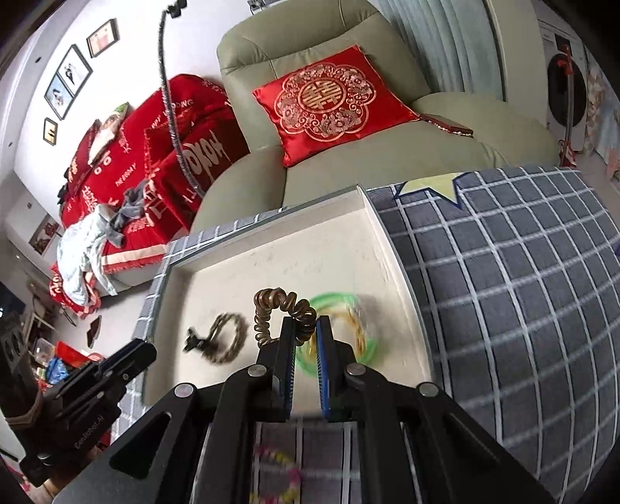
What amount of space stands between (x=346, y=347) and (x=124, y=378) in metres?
0.164

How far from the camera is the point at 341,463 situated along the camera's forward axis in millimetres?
131

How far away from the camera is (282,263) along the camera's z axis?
0.269 meters

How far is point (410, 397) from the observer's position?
6.4 centimetres

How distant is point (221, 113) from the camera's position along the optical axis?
1016 mm

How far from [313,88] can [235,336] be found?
0.703 metres

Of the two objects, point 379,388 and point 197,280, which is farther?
point 197,280

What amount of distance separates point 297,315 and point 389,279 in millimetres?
113

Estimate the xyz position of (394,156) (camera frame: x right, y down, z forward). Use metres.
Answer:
(0.197, -0.235, 0.452)

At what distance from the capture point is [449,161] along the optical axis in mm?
372

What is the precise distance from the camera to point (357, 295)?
0.210m

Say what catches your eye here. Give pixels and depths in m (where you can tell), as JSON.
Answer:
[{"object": "brown coil bracelet", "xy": [271, 304]}, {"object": "braided bracelet", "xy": [229, 339]}, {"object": "checked desk", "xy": [504, 295], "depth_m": 0.149}]

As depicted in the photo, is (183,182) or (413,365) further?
(183,182)

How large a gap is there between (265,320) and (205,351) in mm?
127

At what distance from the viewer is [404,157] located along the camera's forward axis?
43.3 centimetres

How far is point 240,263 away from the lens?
0.300m

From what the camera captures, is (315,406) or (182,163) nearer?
(315,406)

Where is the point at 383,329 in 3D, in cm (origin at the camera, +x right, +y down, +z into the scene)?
(6.5, 5.3, 18.2)
